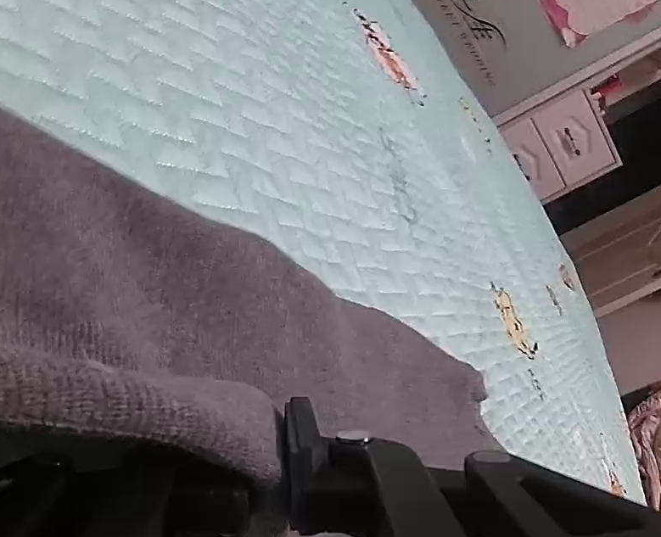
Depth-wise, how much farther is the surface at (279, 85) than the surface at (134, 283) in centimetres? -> Approx. 19.5 cm
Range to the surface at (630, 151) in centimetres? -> Approx. 357.5 cm
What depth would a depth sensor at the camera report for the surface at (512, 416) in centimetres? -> Approx. 50.7 cm
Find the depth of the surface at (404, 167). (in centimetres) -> Approx. 52.0 cm
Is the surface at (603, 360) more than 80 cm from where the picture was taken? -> Yep
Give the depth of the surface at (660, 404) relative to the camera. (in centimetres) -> Approx. 178.2 cm
